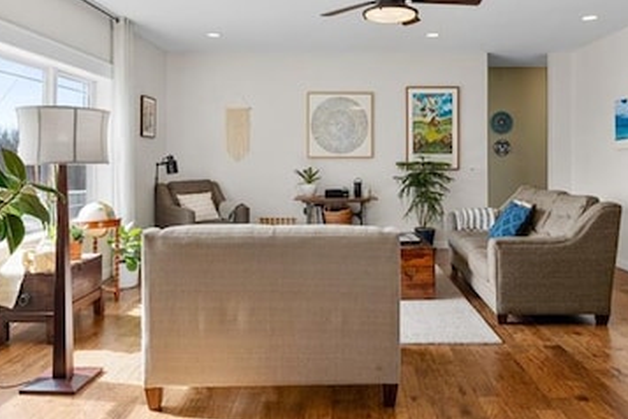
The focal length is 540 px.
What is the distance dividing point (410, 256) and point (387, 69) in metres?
3.05

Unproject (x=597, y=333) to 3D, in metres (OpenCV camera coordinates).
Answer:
(1.88, 0.81, 3.57)

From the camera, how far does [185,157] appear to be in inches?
269

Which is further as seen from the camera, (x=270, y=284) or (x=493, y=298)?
(x=493, y=298)

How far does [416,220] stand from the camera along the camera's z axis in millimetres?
6783

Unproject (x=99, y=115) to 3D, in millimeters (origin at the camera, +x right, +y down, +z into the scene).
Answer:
(-1113, -499, 2826)

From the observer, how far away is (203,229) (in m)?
2.53

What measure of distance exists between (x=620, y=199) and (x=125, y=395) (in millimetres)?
4999

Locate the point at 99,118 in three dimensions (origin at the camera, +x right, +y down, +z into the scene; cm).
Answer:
(-111, -48, 282)

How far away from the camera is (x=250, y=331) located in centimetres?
252

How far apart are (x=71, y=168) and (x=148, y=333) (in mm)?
2867

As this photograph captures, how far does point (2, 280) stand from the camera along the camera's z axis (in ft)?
11.3

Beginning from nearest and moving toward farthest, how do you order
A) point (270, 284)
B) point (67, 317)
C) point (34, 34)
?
1. point (270, 284)
2. point (67, 317)
3. point (34, 34)

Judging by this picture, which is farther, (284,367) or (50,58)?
(50,58)

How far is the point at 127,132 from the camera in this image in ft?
17.1

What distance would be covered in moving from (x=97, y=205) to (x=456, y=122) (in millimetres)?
4331

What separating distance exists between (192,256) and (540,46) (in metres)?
5.27

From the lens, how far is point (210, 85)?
6.72 m

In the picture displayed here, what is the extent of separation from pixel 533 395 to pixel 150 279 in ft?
6.31

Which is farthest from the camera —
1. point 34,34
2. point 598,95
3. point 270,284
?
point 598,95

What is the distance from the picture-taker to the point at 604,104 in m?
5.68

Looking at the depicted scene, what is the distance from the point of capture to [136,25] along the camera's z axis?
5291 millimetres

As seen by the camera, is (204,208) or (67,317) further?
(204,208)
